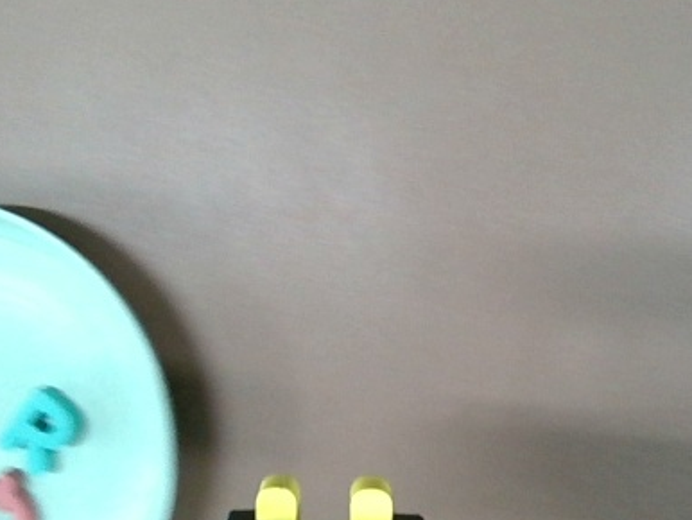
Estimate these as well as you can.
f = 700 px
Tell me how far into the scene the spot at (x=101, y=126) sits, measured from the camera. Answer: approx. 29.7 cm
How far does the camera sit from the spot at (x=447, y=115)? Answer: approx. 27.1 cm
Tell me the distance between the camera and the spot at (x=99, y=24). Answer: approx. 29.6 cm
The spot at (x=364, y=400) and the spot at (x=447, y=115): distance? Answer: approx. 11.8 cm
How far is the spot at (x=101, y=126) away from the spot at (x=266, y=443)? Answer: approx. 15.0 cm
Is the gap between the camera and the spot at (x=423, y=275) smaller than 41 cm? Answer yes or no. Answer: yes
